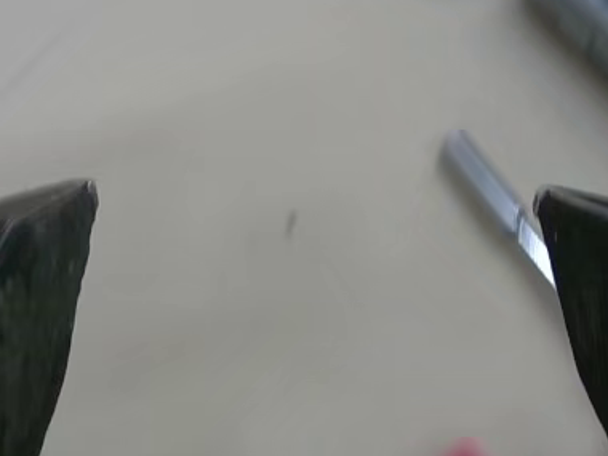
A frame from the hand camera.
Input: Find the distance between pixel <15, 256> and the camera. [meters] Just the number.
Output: 0.067
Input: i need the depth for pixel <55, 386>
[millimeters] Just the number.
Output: 81
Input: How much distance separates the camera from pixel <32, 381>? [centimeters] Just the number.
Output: 7.3
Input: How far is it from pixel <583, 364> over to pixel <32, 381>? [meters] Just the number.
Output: 0.069
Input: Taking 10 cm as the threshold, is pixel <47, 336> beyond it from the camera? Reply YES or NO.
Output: NO
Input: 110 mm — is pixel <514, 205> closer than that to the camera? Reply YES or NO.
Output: NO
